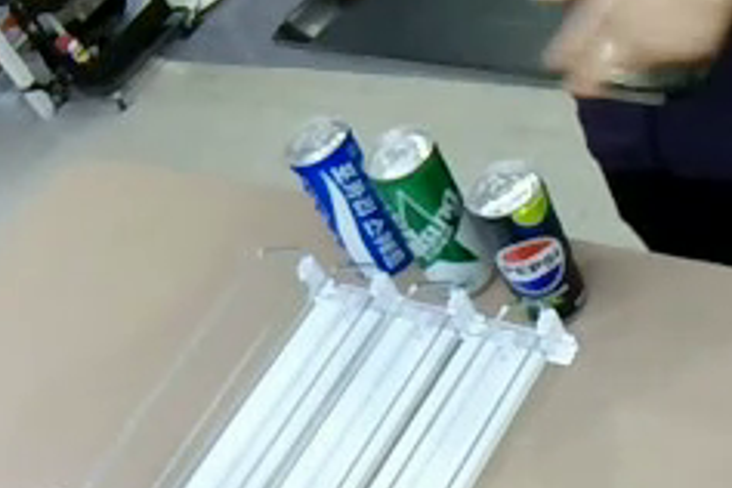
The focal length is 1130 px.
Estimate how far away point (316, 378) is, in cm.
82.1
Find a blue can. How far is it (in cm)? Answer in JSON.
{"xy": [322, 149], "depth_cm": 79.2}
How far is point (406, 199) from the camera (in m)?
0.752
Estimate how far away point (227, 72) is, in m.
2.966
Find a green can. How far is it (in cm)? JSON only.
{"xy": [412, 180], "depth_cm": 74.1}
